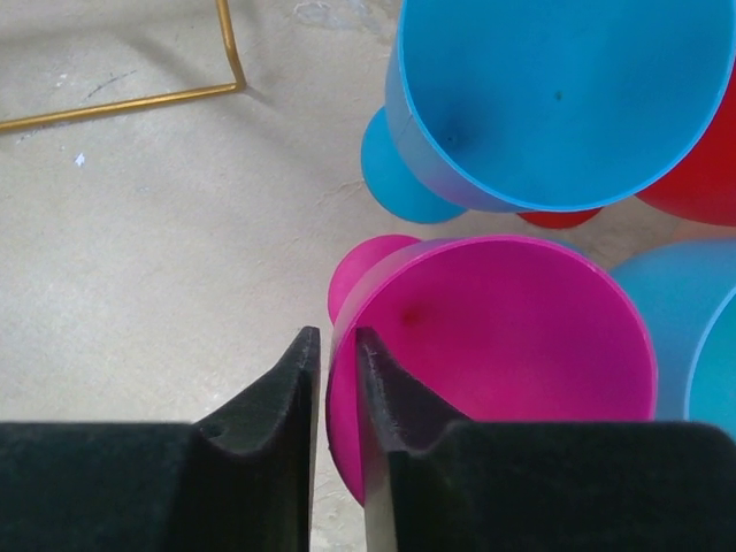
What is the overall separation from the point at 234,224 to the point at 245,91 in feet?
0.241

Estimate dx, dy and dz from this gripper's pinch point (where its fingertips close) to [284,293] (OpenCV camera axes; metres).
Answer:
(-0.038, -0.007, 0.133)

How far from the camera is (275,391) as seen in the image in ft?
0.306

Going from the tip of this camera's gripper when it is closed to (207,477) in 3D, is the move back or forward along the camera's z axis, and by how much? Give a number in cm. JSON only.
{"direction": "back", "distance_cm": 10.7}

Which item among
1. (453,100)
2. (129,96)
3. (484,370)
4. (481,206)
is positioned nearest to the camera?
(481,206)

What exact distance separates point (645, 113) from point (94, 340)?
0.913ft

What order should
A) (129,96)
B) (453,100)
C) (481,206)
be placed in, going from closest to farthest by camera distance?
(481,206) → (453,100) → (129,96)

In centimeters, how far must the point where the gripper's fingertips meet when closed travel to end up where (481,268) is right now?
5.5

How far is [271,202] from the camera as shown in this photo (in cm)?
27.8

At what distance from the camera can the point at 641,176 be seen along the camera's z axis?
132 millimetres

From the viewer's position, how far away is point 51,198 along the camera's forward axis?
0.264 meters

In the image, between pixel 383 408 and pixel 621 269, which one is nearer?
pixel 383 408

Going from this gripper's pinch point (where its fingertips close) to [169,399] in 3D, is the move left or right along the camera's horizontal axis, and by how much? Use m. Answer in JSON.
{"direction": "left", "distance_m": 0.104}

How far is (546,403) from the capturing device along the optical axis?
0.166 metres

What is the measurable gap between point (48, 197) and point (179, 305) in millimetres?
92

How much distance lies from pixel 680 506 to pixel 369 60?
28.2 cm

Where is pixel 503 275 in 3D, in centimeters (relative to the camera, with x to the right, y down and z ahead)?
(4.4, 0.0, 16.5)

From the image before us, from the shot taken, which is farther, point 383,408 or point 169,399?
point 169,399

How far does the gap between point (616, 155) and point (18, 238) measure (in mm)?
289

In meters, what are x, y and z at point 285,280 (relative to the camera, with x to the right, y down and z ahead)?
(-0.047, 0.002, 0.282)

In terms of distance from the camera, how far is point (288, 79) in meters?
0.275

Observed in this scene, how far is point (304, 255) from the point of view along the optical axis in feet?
0.925

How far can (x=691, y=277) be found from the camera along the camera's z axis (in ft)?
0.489

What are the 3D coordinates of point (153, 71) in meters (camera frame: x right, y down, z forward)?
(-0.117, -0.111, 0.266)

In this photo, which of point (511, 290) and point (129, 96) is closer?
point (511, 290)

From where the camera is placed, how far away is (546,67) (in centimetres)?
19.2

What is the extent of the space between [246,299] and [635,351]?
20.1 cm
